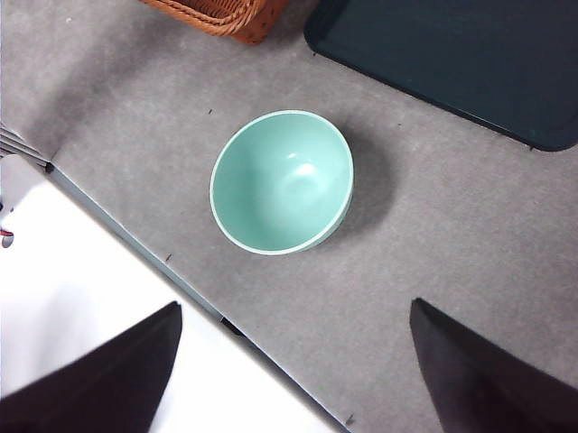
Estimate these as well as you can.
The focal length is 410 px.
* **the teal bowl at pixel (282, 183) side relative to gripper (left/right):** left
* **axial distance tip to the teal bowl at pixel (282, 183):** 25.2 cm
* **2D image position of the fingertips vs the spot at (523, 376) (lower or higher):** higher
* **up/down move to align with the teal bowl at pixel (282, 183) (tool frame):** 3.5 cm down
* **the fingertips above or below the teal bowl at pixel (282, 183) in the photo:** below
